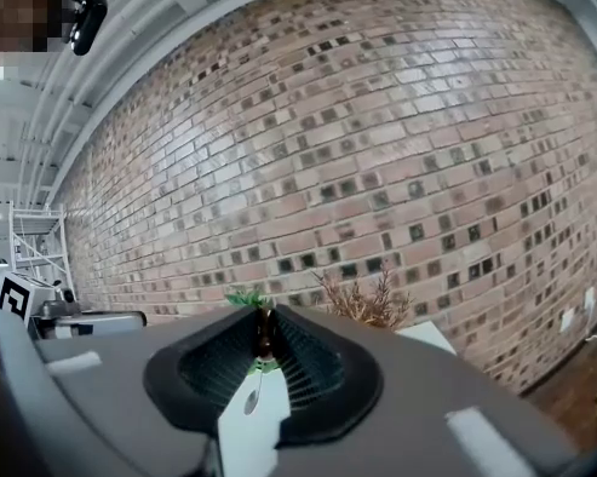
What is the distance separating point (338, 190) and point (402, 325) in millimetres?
465

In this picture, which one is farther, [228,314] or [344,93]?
[344,93]

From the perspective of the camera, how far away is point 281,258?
58.7cm

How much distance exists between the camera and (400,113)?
46.8 cm

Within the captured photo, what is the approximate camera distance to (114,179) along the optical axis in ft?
2.424

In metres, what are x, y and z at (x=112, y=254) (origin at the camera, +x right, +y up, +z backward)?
(-1.135, -0.137, -0.795)

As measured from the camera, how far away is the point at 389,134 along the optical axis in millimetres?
485

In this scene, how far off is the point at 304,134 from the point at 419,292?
0.601m

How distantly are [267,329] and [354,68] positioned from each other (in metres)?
0.757

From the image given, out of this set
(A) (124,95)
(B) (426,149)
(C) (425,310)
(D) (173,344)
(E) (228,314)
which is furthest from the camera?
(A) (124,95)

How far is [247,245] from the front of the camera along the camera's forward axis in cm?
60.5

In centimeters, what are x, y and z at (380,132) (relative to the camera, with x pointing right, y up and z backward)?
(25.9, 31.1, -48.8)

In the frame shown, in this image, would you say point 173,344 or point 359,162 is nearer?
point 173,344

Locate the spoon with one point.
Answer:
(251,398)

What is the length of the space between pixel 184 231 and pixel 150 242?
247 millimetres

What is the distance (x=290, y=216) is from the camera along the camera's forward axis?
1.861ft

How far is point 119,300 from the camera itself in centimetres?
82.0

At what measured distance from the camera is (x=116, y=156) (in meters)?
0.723
